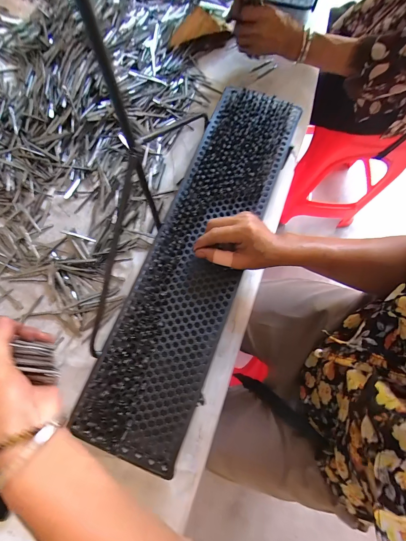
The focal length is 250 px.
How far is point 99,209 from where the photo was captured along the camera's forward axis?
464 mm

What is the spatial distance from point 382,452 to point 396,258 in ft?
0.857

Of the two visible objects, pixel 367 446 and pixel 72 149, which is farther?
pixel 72 149

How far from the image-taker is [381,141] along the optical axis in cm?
75.7

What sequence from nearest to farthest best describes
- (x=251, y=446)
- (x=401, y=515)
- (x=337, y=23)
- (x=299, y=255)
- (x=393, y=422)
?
1. (x=401, y=515)
2. (x=393, y=422)
3. (x=299, y=255)
4. (x=251, y=446)
5. (x=337, y=23)

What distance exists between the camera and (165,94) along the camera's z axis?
1.780ft

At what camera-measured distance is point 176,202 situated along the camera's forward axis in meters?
0.399

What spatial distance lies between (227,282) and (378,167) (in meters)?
0.929

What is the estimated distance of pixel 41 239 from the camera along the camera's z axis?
0.440m

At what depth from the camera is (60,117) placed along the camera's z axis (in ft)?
1.593

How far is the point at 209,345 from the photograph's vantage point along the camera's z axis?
0.342m

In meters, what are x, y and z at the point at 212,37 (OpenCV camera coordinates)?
(0.018, -0.509, 0.562)

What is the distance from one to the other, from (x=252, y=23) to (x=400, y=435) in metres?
0.661

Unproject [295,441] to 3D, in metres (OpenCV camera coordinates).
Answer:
(0.138, 0.259, 0.389)

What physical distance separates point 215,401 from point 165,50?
703 millimetres

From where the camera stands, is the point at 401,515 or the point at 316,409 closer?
the point at 401,515

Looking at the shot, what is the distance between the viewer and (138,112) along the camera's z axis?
50.9cm

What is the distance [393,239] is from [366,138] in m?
0.535

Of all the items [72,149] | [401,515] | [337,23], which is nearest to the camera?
[401,515]

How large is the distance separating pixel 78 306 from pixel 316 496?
0.469 meters

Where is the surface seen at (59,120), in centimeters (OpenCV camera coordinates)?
(-27.8, -29.0, 48.1)

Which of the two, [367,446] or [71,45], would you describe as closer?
[367,446]

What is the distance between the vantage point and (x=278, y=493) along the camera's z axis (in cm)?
40.3
